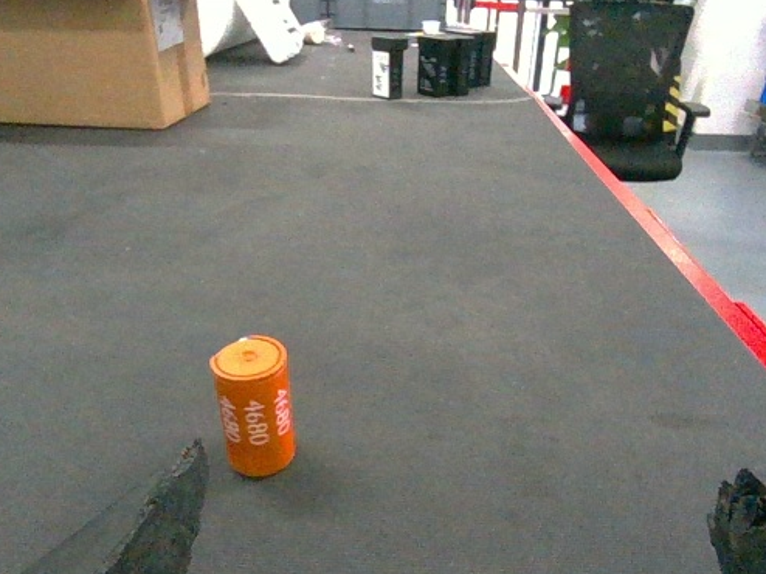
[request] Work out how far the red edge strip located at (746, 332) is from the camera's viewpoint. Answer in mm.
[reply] The red edge strip located at (746, 332) sits about 581 mm away.
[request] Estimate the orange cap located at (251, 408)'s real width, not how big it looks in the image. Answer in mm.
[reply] Somewhere near 43 mm.
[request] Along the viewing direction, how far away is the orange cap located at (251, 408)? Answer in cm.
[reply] 36.8 cm, roughly.
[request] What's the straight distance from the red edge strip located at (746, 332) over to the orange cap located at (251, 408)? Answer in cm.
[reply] Somewhere around 47.0 cm.
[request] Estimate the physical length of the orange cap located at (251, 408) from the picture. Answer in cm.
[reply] Somewhere around 8.9 cm.
